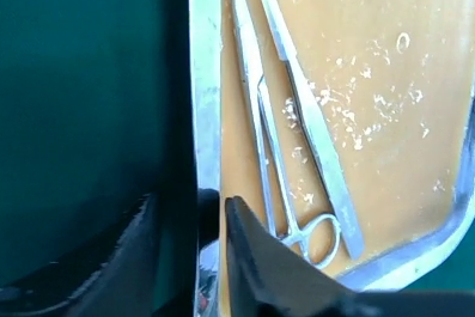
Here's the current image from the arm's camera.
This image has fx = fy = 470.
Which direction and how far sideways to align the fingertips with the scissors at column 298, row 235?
Looks like 4.0 centimeters to the right.
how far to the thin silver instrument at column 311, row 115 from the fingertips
That's about 5.6 centimeters.
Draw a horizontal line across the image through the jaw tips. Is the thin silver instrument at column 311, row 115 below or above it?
In the image, the thin silver instrument at column 311, row 115 is above the jaw tips.
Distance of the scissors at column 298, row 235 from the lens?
Around 18.5 centimeters.
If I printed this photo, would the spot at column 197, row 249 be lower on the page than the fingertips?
Yes.
